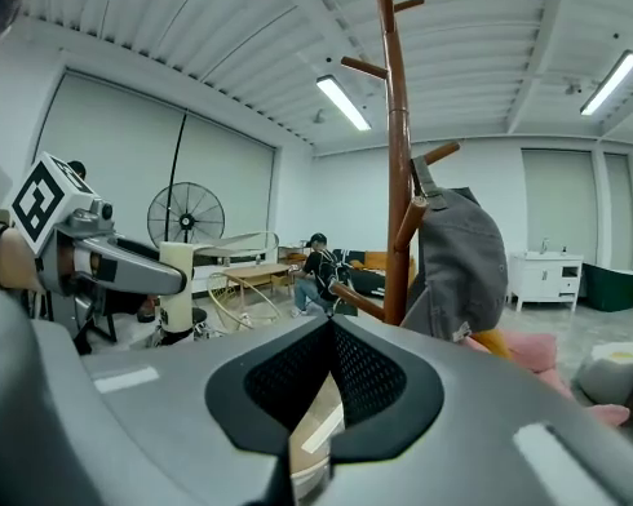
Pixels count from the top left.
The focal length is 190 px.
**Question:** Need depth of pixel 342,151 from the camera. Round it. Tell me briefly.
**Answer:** About 352cm.

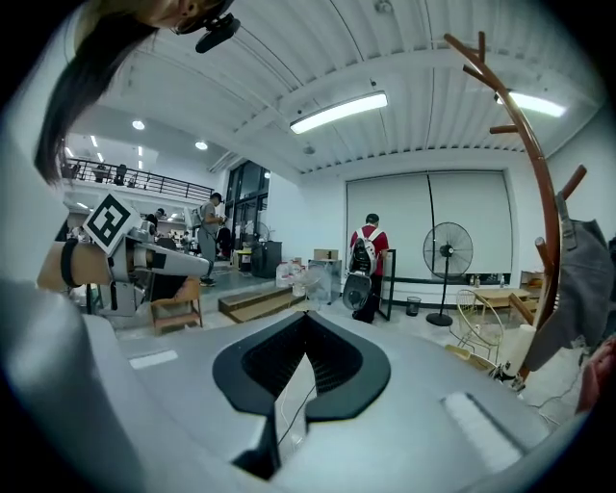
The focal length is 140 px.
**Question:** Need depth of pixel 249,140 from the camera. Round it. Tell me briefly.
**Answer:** About 220cm.

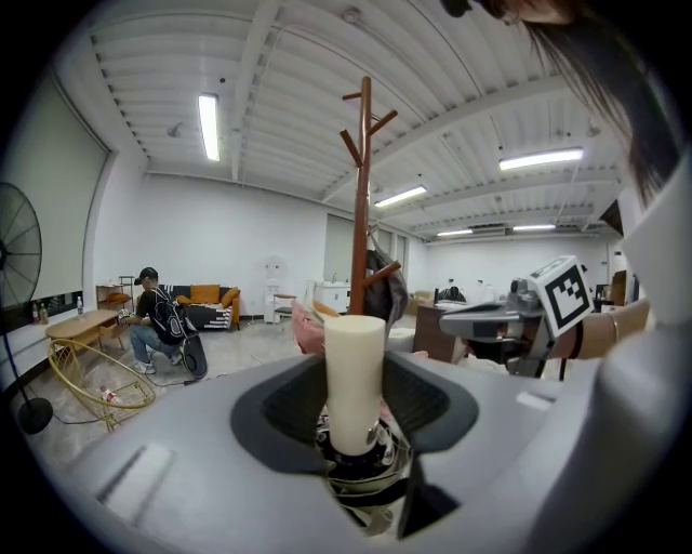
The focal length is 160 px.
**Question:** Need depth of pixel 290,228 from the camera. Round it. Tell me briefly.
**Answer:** About 325cm.

